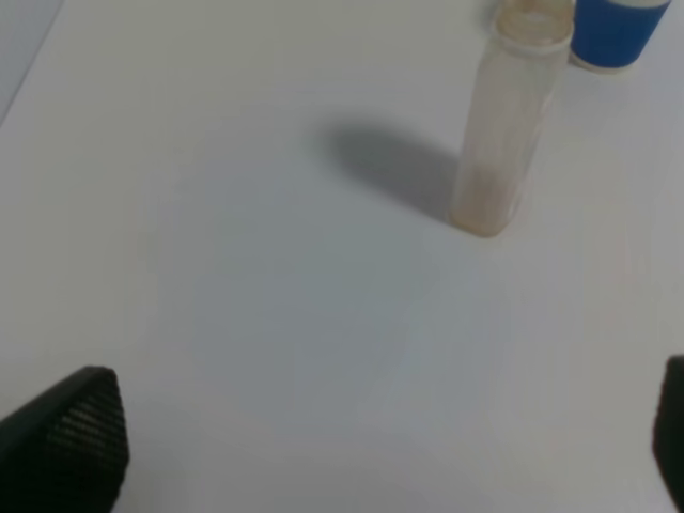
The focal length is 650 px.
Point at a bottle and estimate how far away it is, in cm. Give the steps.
Location: (528, 50)
Edges: (472, 100), (540, 122)
Apparent span = sqrt((540 - 472)^2 + (122 - 100)^2) = 71 px
Actual span ≈ 3.7 cm
Depth = focal length * actual span / apparent span = 650 * 3.7 / 71 = 33.9 cm
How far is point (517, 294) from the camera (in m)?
0.376
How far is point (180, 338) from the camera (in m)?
0.356
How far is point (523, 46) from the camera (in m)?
0.311
